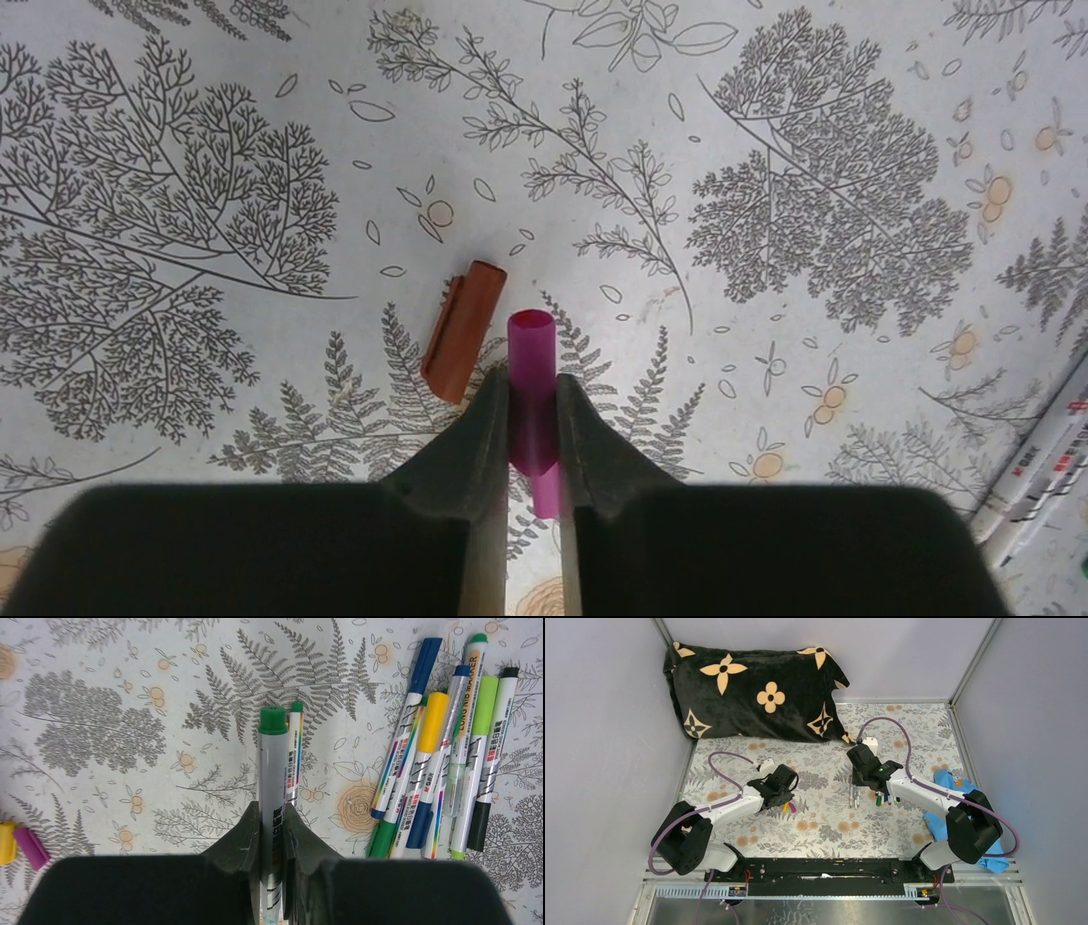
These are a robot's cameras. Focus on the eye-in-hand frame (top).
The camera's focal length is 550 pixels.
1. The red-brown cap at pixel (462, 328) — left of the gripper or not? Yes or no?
Yes
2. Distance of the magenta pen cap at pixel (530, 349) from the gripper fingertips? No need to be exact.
0.03 m
